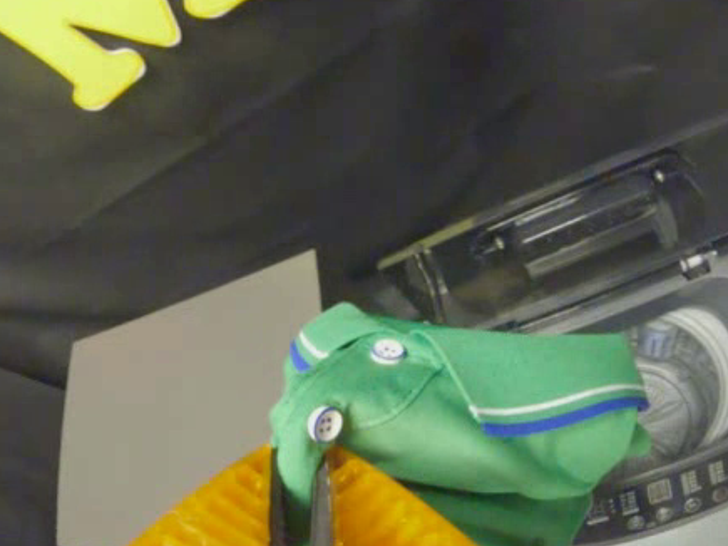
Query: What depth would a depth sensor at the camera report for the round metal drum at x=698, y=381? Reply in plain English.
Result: I'd estimate 524 millimetres.
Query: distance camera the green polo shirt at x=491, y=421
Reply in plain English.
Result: 147 millimetres or so.
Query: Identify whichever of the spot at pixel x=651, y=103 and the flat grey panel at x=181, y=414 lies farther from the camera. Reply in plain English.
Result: It's the spot at pixel x=651, y=103.
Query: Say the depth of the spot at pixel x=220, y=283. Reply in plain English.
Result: 1001 millimetres from the camera.
